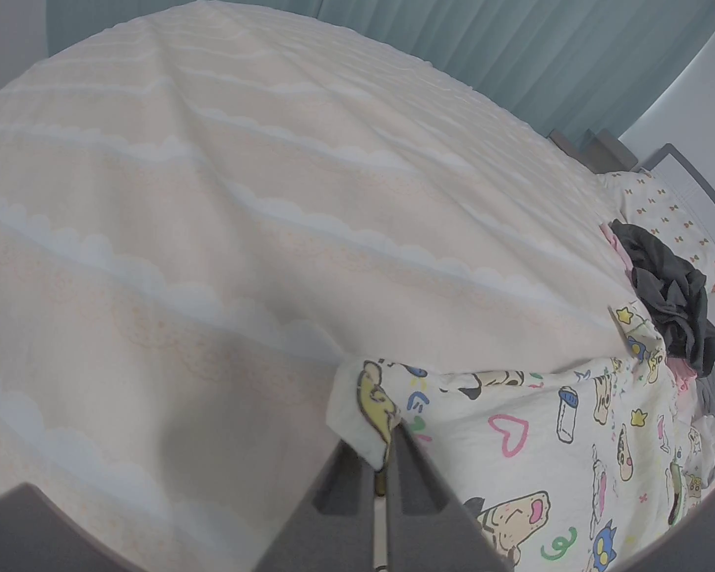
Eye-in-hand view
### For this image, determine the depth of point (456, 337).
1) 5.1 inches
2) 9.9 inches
1

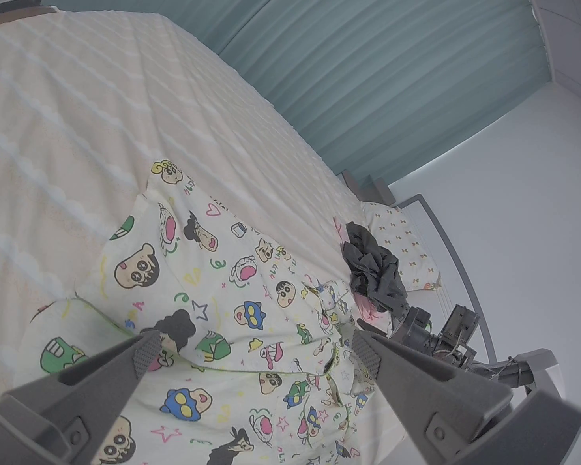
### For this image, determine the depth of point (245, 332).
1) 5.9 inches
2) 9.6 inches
2

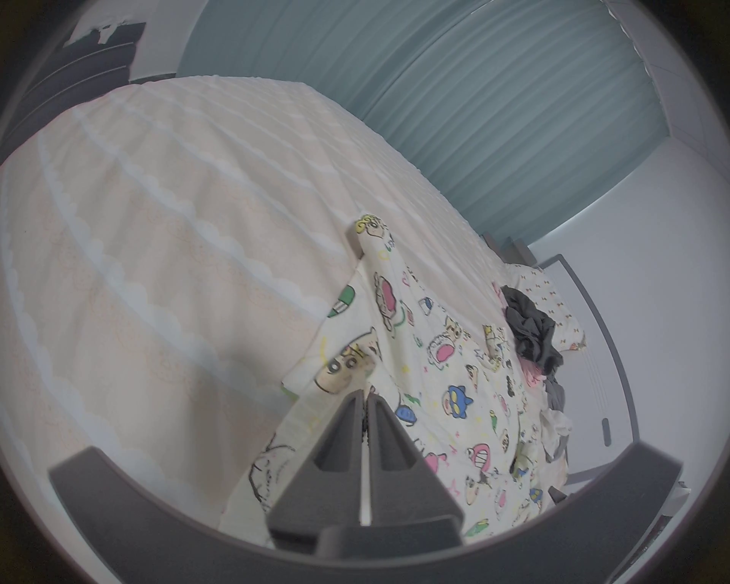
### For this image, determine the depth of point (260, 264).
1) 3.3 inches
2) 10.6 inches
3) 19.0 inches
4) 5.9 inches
4

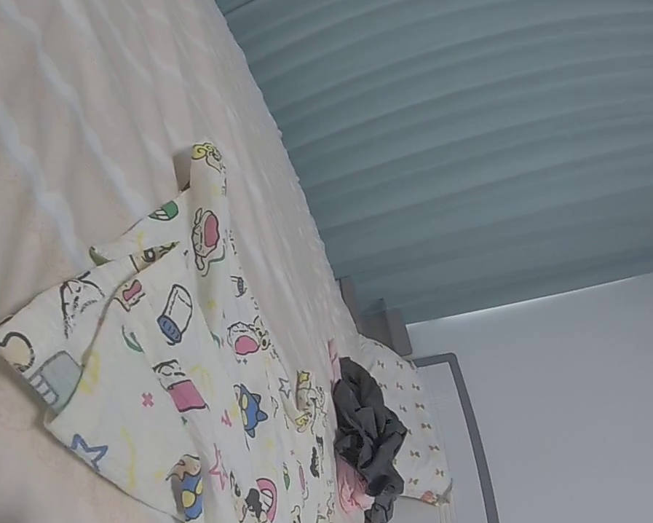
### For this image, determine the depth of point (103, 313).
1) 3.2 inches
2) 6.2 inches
2

